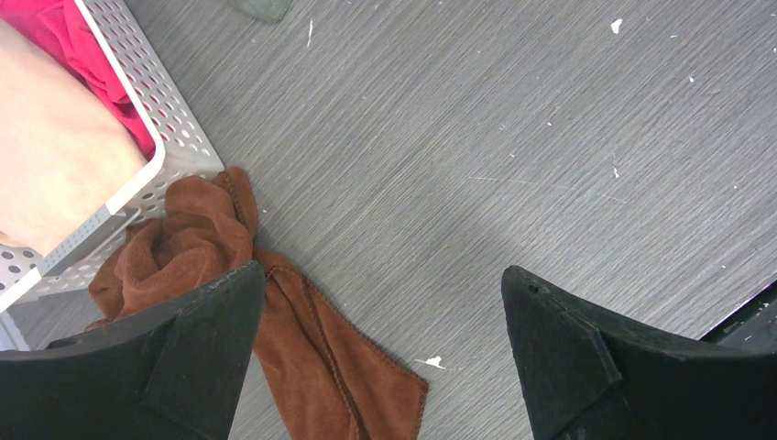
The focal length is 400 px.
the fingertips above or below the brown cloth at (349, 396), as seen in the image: Above.
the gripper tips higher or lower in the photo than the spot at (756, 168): Lower.
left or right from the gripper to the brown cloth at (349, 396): Left.
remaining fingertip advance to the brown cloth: 1.0 centimeters.
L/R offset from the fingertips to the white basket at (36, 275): 26.2 centimeters to the left.
